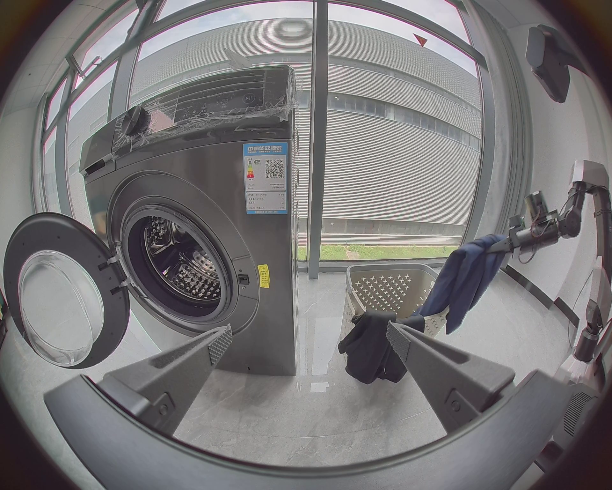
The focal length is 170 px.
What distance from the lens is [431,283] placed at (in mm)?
557

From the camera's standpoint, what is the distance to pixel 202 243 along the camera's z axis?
28.2 centimetres

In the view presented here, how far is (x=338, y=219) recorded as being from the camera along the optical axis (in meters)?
1.105

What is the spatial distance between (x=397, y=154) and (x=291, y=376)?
1335mm

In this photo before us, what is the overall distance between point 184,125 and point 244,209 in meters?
0.170

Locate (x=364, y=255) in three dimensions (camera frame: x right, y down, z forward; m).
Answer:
(0.456, 0.082, 1.235)

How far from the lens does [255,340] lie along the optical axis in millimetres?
402

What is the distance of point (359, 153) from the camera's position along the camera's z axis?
0.922 meters

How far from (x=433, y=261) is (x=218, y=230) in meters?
1.627

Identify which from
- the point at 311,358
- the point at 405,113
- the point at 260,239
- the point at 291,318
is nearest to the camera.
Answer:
the point at 260,239

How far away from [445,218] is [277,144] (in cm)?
153.6

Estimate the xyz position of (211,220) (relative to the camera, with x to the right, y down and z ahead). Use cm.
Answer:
(-16.8, -4.3, 26.9)

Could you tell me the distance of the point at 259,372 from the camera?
49.4cm

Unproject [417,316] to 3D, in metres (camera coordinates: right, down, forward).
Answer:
(0.319, 0.205, 0.393)

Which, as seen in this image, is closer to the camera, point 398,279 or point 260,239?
point 260,239

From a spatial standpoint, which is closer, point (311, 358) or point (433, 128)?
point (311, 358)

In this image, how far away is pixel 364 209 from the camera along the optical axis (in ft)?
3.541

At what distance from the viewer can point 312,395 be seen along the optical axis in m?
0.457

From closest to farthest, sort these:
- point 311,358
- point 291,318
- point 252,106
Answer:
point 252,106
point 291,318
point 311,358

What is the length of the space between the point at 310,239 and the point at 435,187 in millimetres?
1042

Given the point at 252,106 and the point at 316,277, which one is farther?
the point at 316,277

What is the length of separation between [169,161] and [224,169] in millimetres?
112

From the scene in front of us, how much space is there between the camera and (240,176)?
23.4 centimetres
